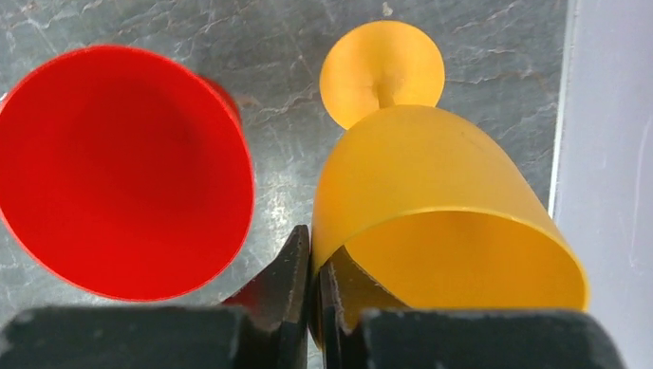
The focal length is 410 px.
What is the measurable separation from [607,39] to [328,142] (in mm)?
240

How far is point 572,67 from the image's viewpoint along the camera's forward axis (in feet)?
1.11

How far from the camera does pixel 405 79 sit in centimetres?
23.0

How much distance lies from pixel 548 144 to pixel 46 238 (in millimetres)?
356

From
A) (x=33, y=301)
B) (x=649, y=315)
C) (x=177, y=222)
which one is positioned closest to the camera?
(x=177, y=222)

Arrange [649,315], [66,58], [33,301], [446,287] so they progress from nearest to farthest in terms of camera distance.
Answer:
[66,58], [446,287], [33,301], [649,315]

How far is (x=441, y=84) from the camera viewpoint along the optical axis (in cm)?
23.3

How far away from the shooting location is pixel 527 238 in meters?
0.13

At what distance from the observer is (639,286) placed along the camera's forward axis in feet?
1.08

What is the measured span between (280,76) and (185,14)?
0.07 metres

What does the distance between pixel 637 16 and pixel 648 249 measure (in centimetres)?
17.8

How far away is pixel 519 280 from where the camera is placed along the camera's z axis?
13.2cm

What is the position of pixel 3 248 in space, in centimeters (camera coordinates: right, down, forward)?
(-22.7, 4.5, 28.0)

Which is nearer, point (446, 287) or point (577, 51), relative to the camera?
point (446, 287)

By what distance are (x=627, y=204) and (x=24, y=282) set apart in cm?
46.8

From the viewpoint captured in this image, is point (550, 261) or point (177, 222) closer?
point (550, 261)

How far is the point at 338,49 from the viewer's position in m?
0.23

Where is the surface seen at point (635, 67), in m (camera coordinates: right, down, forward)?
(0.237, -0.090, 0.317)

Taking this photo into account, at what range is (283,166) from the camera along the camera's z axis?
30.7cm

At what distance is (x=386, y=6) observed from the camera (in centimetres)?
29.4

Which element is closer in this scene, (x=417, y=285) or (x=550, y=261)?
(x=550, y=261)

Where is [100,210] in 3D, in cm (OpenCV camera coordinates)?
(-9.1, 1.0, 16.2)

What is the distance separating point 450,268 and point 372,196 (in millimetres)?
64
